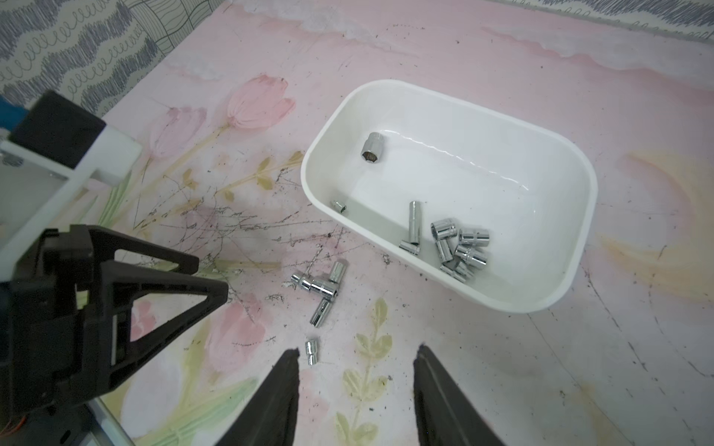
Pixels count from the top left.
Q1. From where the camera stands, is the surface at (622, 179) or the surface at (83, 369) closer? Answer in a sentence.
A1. Looking at the surface at (622, 179) and the surface at (83, 369), the camera sits closer to the surface at (83, 369).

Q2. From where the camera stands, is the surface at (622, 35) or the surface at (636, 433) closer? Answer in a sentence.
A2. Looking at the surface at (622, 35) and the surface at (636, 433), the camera sits closer to the surface at (636, 433).

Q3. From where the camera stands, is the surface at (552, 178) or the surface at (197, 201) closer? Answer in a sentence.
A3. Looking at the surface at (552, 178) and the surface at (197, 201), the camera sits closer to the surface at (552, 178).

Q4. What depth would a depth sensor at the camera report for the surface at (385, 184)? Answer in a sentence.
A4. The surface at (385, 184) has a depth from the camera of 30.5 cm.

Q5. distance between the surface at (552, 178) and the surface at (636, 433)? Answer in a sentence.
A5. The real-world distance between the surface at (552, 178) and the surface at (636, 433) is approximately 20.1 cm.

